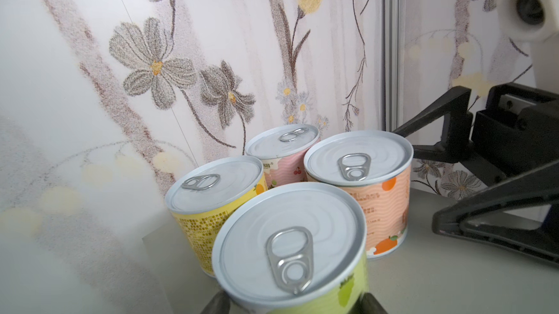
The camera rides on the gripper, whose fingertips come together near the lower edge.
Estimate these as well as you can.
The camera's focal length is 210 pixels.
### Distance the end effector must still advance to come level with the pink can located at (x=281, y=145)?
13.2 centimeters.

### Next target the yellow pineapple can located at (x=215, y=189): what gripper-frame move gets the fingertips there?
5.6 centimeters to the left; 0.9 centimeters up; 7.8 centimeters forward.

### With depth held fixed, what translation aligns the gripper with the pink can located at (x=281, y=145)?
0.9 centimeters to the left; 2.2 centimeters up.

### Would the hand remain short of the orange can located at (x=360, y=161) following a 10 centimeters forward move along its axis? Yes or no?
No.

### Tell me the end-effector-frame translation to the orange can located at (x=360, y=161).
4.7 centimeters to the right; 3.1 centimeters up; 7.4 centimeters forward.

